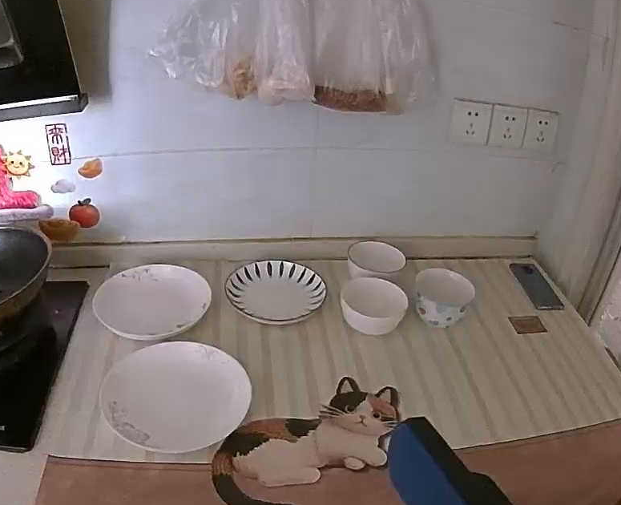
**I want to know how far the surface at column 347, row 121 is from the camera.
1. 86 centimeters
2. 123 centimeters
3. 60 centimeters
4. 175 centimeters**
1.

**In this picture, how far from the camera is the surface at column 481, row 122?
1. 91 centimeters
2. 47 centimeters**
1.

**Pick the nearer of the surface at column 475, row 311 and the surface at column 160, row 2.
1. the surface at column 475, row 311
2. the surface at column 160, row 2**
2.

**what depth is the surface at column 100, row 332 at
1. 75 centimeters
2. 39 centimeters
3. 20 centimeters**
1.

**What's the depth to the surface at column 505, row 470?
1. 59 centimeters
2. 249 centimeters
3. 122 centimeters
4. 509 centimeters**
1.

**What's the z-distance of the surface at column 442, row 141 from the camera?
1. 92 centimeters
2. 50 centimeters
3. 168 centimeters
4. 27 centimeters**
1.

